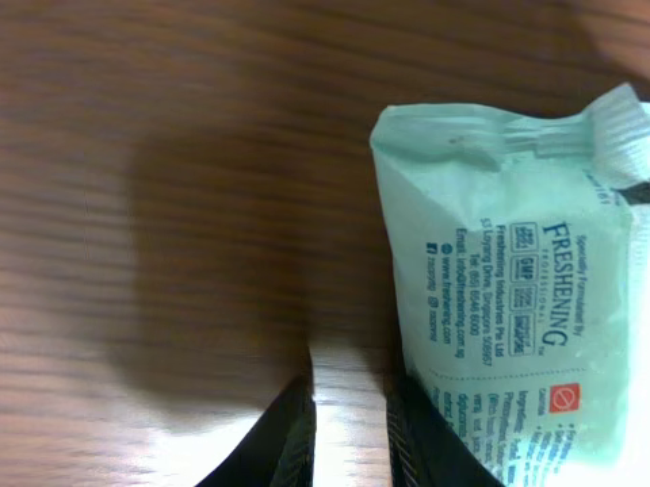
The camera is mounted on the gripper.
Prompt: What is the direct line distance between point <435, 288> and point <316, 184>? In cm, please. Return JSON.
Response: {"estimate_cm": 3}

Prompt: What's the depth of point <310, 39> in this frame? In cm, please. Return JSON.
Response: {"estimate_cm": 8}

Prompt: From the camera, how far is point <26, 175>? In cm, please. Return JSON.
Response: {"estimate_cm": 8}

Prompt: depth from camera for point <439, 210>
In cm, please. Return JSON.
Response: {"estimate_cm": 8}

Prompt: Could you estimate how far point <465, 401> is from the camera? In cm, please. Return JSON.
Response: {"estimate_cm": 9}

Prompt: How far away does point <316, 184> sit from the point where this was shot? In cm, please. Return JSON.
Response: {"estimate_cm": 8}

Prompt: Compute the depth of point <497, 196> in camera coordinates. In cm, please. Return JSON.
Response: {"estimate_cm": 8}

